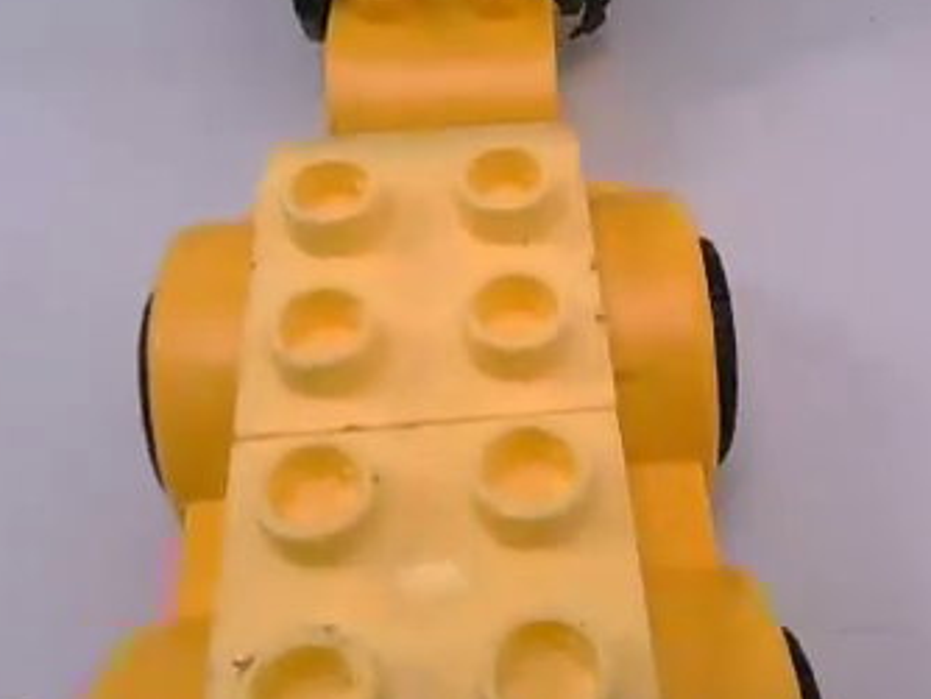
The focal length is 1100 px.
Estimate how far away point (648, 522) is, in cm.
9.8
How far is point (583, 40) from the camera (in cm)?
18.2
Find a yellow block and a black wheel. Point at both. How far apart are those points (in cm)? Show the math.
Yellow block: pixel (441, 32), depth ≈ 14.9 cm
Black wheel: pixel (712, 260), depth ≈ 11.5 cm
Gap across the image ≈ 4.8 cm
Depth gap = 14.9 - 11.5 = 3.4 cm
Total distance = √(gap across the image² + depth gap²) = √(4.8² + 3.4²) = 5.9 cm
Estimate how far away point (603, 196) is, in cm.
11.4
